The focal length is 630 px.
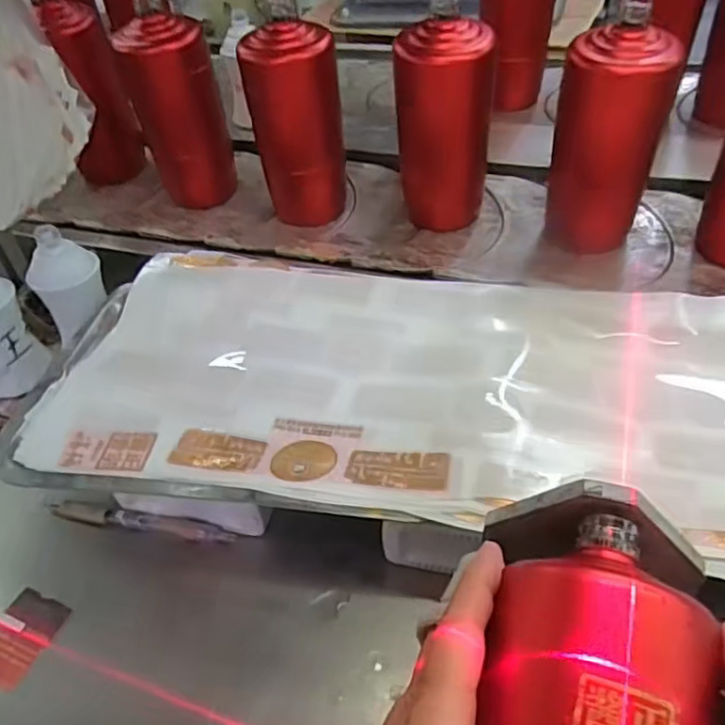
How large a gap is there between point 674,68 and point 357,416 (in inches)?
13.50

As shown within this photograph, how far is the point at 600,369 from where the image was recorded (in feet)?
1.38

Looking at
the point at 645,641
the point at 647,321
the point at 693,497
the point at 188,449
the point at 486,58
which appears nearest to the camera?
the point at 645,641

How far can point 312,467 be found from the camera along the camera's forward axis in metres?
0.38

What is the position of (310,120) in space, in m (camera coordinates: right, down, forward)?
(-0.046, -0.217, 0.567)

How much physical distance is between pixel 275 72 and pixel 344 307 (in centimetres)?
21.5

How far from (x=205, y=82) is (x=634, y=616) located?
1.911 feet

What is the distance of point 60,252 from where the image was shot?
19.63 inches

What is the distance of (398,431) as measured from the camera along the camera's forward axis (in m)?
0.40

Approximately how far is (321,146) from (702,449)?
409 millimetres

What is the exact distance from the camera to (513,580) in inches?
9.80

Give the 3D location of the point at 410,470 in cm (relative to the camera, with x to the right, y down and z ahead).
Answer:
(2.8, 6.4, 37.2)

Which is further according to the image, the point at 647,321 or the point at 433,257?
the point at 433,257

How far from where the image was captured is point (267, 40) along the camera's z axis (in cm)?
52.8

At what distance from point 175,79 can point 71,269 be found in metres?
0.21

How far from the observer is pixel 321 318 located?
0.47m

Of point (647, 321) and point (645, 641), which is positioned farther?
point (647, 321)

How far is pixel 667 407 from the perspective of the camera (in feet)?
1.31

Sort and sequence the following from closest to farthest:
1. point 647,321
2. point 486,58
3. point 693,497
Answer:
point 693,497 < point 647,321 < point 486,58

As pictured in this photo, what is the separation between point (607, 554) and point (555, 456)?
0.349ft

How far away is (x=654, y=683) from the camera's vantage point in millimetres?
207

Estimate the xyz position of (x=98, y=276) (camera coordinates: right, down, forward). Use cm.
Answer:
(-21.9, -7.1, 52.3)
